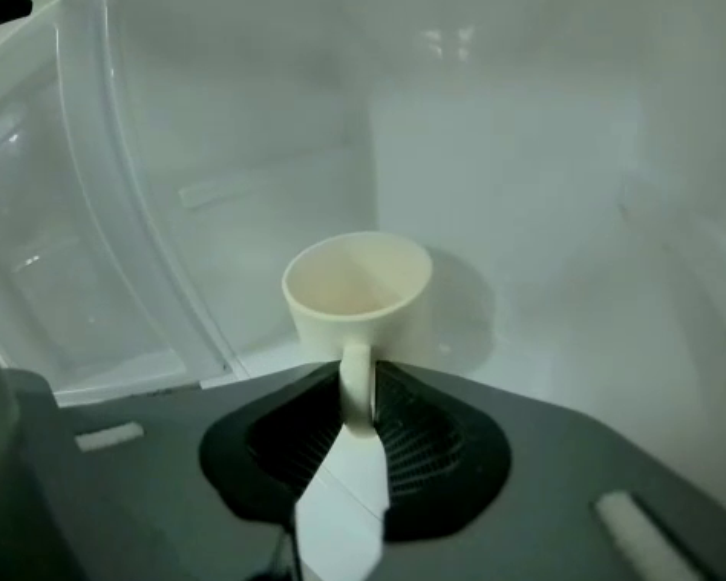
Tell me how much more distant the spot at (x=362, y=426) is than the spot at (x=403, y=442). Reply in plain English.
The spot at (x=362, y=426) sits 0.020 meters further back.

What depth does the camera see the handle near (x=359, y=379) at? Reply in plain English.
The handle near (x=359, y=379) sits about 0.101 meters away.

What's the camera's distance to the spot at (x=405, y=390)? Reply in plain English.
The spot at (x=405, y=390) sits about 0.082 meters away.

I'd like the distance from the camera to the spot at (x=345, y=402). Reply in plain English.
The spot at (x=345, y=402) sits about 0.102 meters away.

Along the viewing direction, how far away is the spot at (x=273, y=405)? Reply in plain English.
That's 0.067 meters.

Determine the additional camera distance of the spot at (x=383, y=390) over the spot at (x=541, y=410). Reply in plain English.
By about 0.038 meters.

